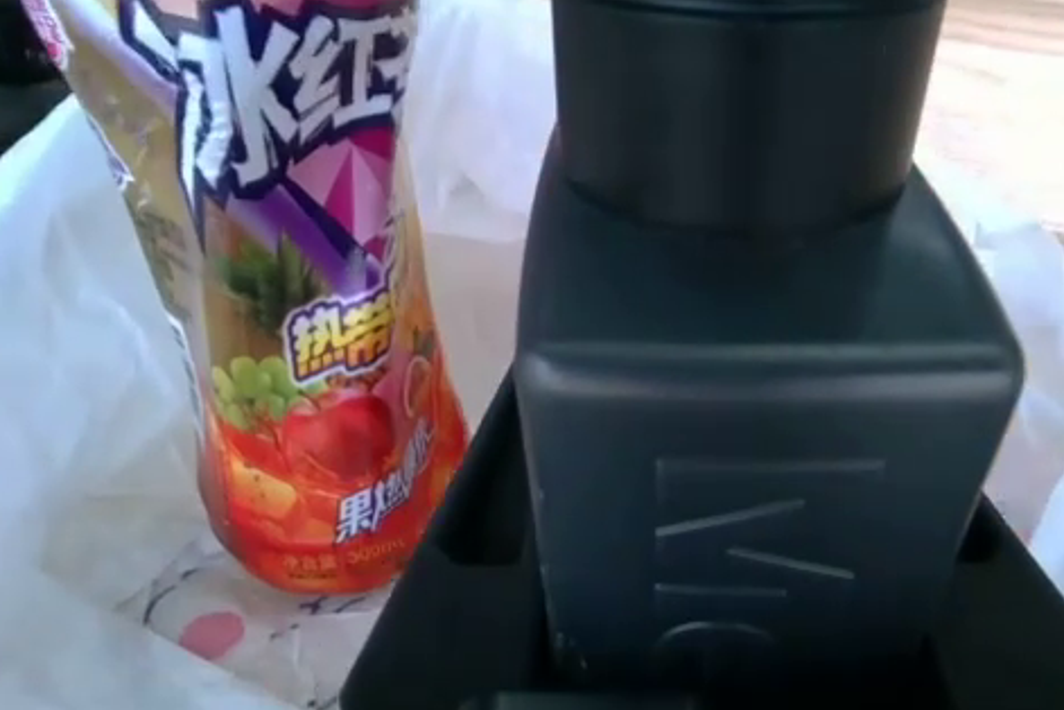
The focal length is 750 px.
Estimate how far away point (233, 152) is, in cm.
12.5
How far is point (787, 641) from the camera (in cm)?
7.0
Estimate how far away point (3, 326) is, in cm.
15.4
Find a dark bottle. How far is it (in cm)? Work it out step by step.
Pixel: (771, 369)
Opposite edges: (520, 327), (1008, 327)
Size in the image = 1008 - 520 = 488 px
Physical size ≈ 3.7 cm
Depth = focal length × physical size / size in the image = 750 × 3.7 / 488 = 5.7 cm
